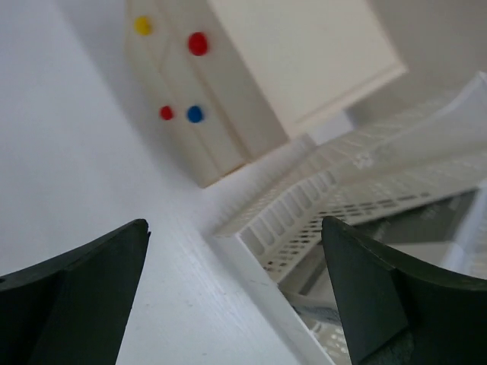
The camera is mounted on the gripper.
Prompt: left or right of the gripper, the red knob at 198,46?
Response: Confirmed: left.

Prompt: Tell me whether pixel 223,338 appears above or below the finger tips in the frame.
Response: In the frame, pixel 223,338 is below the finger tips.

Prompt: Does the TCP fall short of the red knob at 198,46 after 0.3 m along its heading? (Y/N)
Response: N

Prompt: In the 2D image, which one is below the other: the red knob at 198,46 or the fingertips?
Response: The fingertips appear below the red knob at 198,46 in the 2D image.

